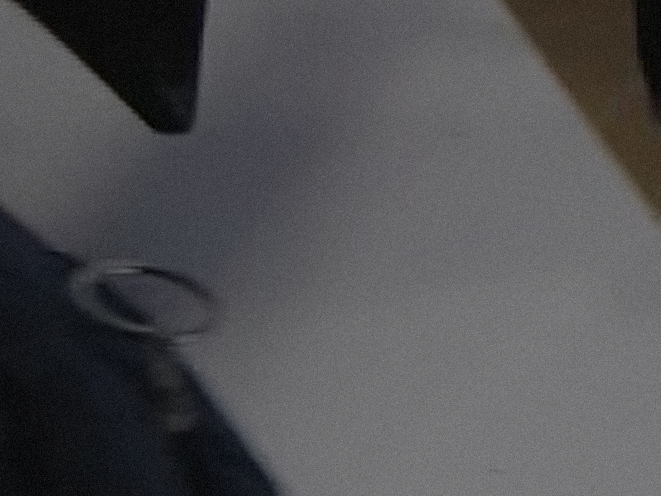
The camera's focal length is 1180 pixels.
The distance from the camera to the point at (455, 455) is 0.42m.
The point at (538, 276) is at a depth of 0.40m.
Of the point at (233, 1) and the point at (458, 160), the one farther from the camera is the point at (458, 160).
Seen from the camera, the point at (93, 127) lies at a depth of 0.29m.
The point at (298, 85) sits 0.32m from the camera.
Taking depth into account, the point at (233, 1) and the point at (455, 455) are 0.20m apart.
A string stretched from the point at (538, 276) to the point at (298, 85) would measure 0.13m.
